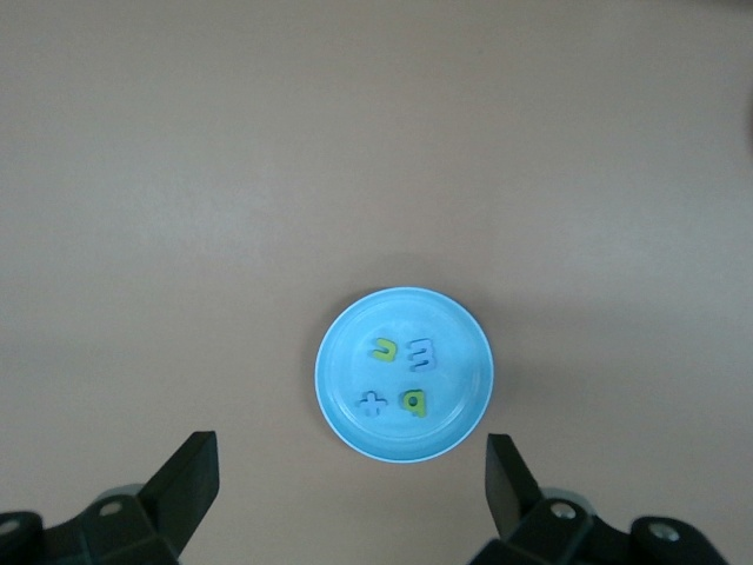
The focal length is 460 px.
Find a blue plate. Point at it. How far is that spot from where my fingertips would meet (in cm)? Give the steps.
Where the fingertips would meet: pixel (351, 460), depth ≈ 16.4 cm
Blue plate: pixel (404, 377), depth ≈ 52.9 cm
Forward = object depth - fingertip depth = 52.9 - 16.4 = 36.5 cm
Right of the fingertips ≈ 3.8 cm
Down from the fingertips ≈ 4.2 cm
Total distance = √(forward² + right² + down²) = √(36.5² + 3.8² + 4.2²) = 36.9 cm
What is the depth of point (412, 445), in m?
0.526
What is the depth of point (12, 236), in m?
0.497
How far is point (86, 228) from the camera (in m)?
0.502
